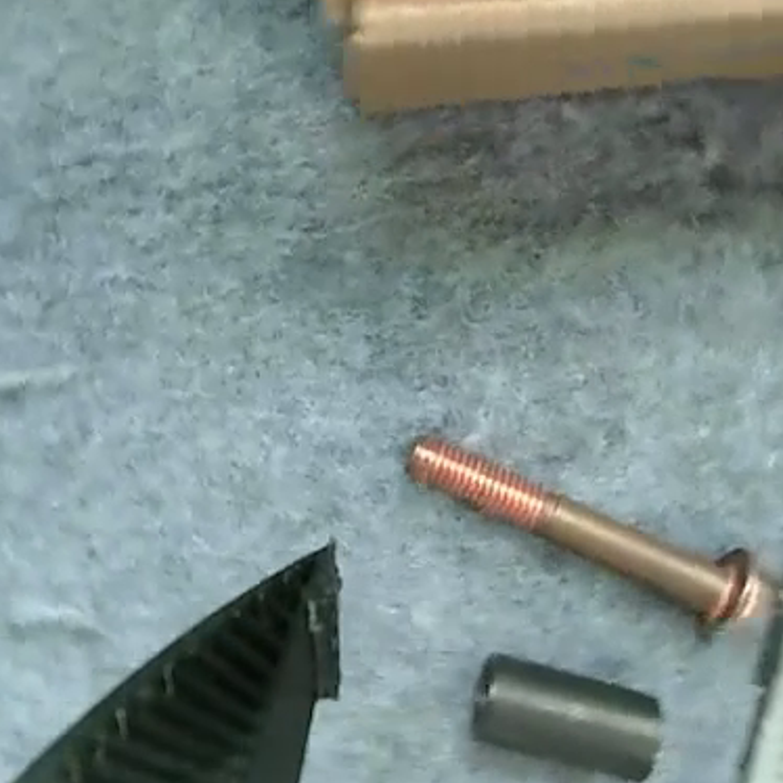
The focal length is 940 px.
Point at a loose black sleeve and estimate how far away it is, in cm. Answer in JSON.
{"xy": [566, 717], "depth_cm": 17.8}
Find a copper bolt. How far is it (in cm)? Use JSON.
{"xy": [583, 530], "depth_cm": 18.1}
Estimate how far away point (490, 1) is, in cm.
12.2
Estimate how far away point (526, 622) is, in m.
0.192
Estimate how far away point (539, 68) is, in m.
0.147
